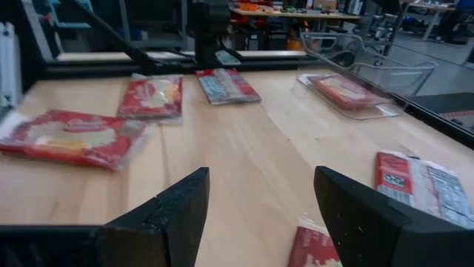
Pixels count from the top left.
my fingertips and the red wrapper seen at (67, 136), less than 50 cm apart?
yes
Could you estimate how far the red packet seen at (153, 93) is from the camera? In centimetres, please. A rough figure will do.
about 44 cm
How much left-right adjustment before the fingers are lined up with the red packet seen at (153, 93)? In centimetres, please. A rough figure will do.
left 17 cm
